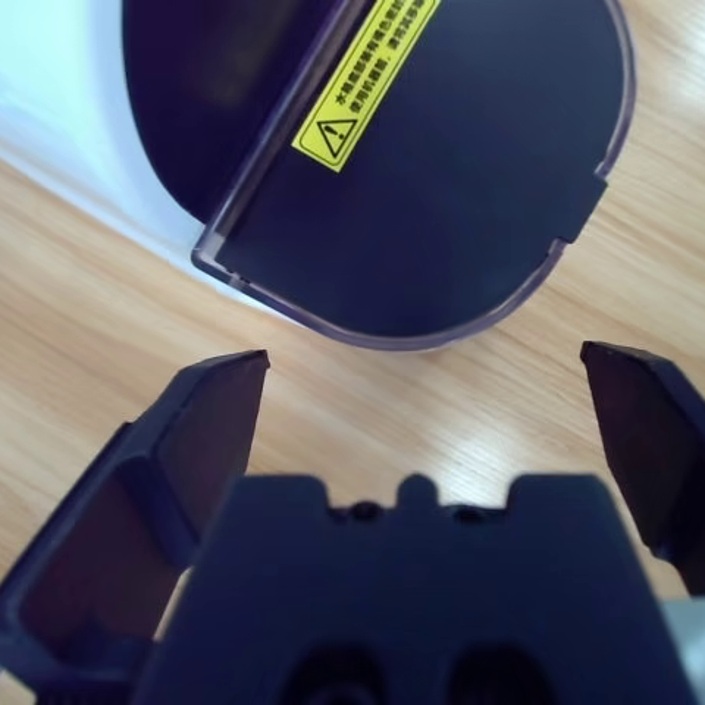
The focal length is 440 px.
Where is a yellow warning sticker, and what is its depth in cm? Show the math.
Pixel: (334, 128)
Opposite edges: (343, 60), (389, 87)
Apparent size = √((389 - 343)² + (87 - 60)²) = 53 px
True size ≈ 1.2 cm
Depth = focal length × true size / apparent size = 440 × 1.2 / 53 = 10.0 cm
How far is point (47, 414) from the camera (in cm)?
26.8
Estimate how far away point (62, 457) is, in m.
0.268
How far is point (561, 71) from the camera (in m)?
0.094
